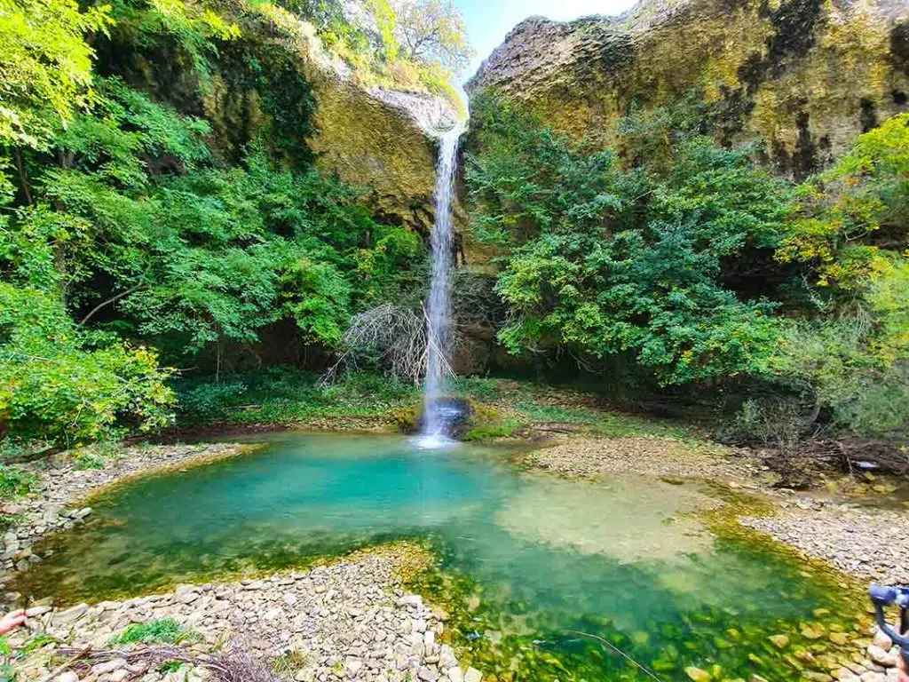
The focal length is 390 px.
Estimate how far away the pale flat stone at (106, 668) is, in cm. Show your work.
Edge pixels: (91, 671), (126, 662)
Real size ≈ 20.6 cm
Apparent size = sqrt((126 - 91)^2 + (671 - 662)^2) = 36 px
Depth = focal length * real size / apparent size = 390 * 20.6 / 36 = 223.2 cm
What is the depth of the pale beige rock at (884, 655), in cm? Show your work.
Edge pixels: (867, 653), (897, 660)
Real size ≈ 20.0 cm
Apparent size = sqrt((897 - 867)^2 + (660 - 653)^2) = 31 px
Depth = focal length * real size / apparent size = 390 * 20.0 / 31 = 251.6 cm
